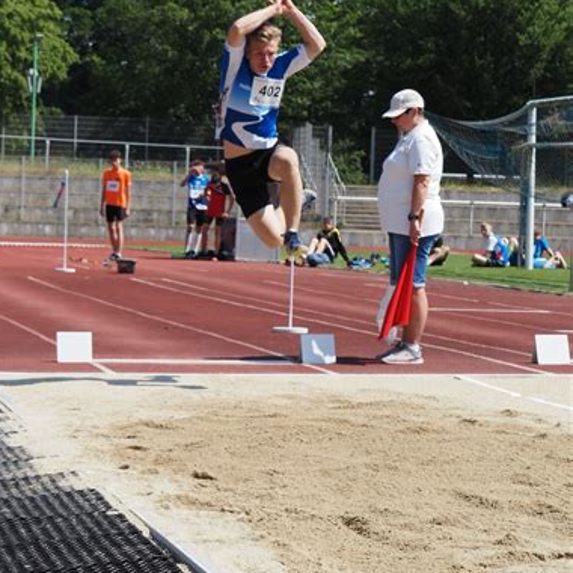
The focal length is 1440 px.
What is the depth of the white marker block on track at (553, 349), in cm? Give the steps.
Edges: (533, 358), (572, 358)
Actual span ≈ 29.9 cm
Span in the image = 572 - 533 = 39 px
Depth = focal length × actual span / span in the image = 1440 × 29.9 / 39 = 1104.0 cm
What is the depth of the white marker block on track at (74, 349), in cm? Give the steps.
Edges: (55, 347), (93, 347)
Actual span ≈ 26.9 cm
Span in the image = 93 - 55 = 38 px
Depth = focal length × actual span / span in the image = 1440 × 26.9 / 38 = 1019.4 cm
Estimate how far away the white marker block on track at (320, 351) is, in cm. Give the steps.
Edges: (299, 350), (336, 350)
Actual span ≈ 26.6 cm
Span in the image = 336 - 299 = 37 px
Depth = focal length × actual span / span in the image = 1440 × 26.6 / 37 = 1035.2 cm
